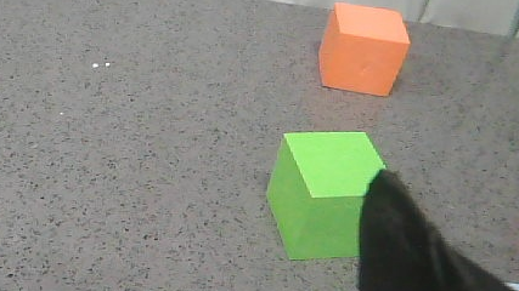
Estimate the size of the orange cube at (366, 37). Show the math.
Real span ≈ 8.0 cm
Edge pixels: (357, 91), (371, 8)
Apparent span = √((371 − 357)² + (91 − 8)²) = 84 px
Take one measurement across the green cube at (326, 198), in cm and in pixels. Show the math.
Real span ≈ 8.4 cm
Edge pixels: (326, 132), (326, 257)
Apparent span = 257 − 132 = 125 px
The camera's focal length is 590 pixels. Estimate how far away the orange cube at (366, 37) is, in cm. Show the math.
Depth = focal length × real span ÷ apparent span = 590 × 8.0 ÷ 84 = 56.2 cm
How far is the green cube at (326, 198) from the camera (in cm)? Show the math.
Depth = focal length × real span ÷ apparent span = 590 × 8.4 ÷ 125 = 39.6 cm
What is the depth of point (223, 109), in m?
0.523
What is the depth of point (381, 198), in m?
0.097
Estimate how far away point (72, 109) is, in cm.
50.0
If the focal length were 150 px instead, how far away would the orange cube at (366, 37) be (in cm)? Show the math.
Depth = focal length × real span ÷ apparent span = 150 × 8.0 ÷ 84 = 14.3 cm
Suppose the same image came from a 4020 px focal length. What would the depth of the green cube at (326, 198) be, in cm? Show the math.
Depth = focal length × real span ÷ apparent span = 4020 × 8.4 ÷ 125 = 270.1 cm
